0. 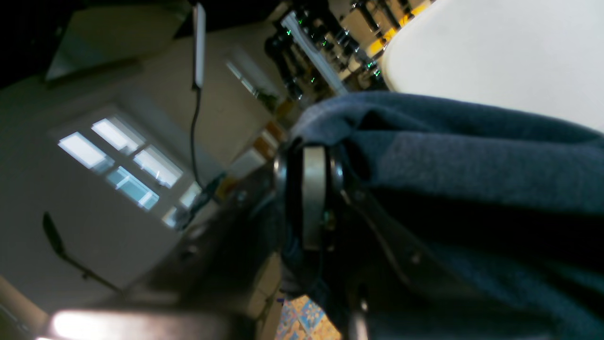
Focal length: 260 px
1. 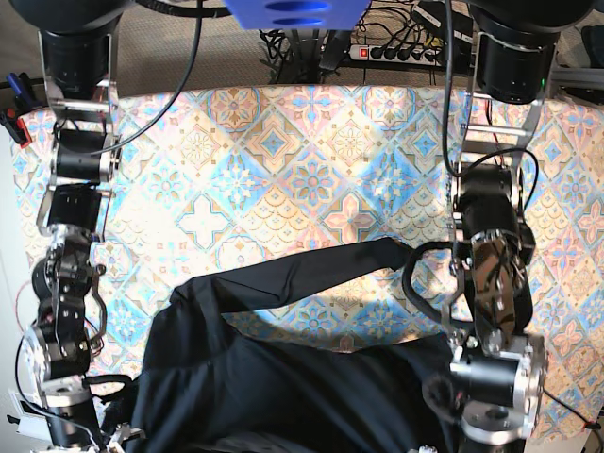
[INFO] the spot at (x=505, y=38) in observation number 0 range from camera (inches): 16.3
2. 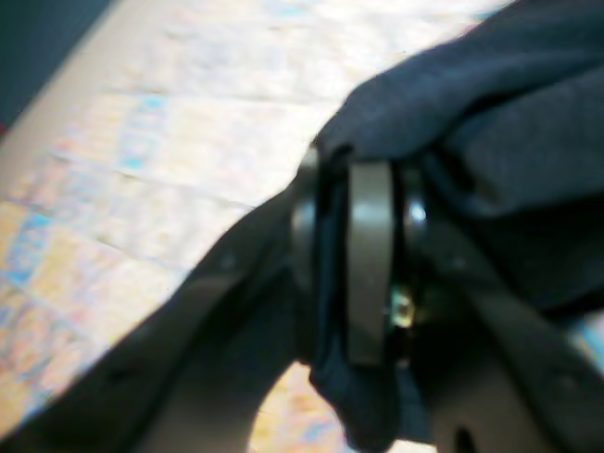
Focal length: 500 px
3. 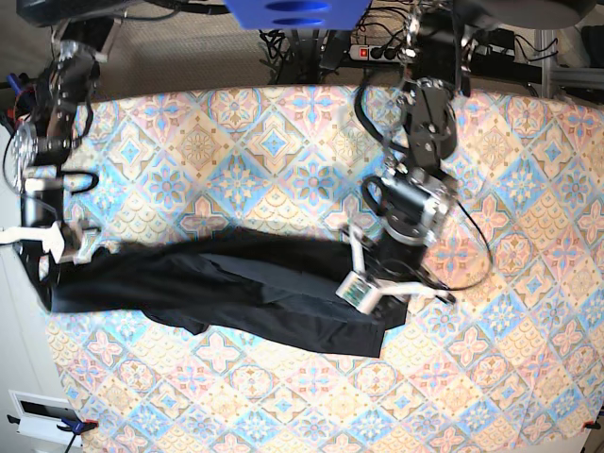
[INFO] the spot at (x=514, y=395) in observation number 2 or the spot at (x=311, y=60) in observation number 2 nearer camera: spot at (x=514, y=395) in observation number 2
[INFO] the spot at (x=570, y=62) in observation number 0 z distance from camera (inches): 16.5
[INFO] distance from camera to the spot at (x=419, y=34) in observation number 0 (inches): 16.7
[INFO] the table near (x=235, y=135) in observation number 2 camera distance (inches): 17.8
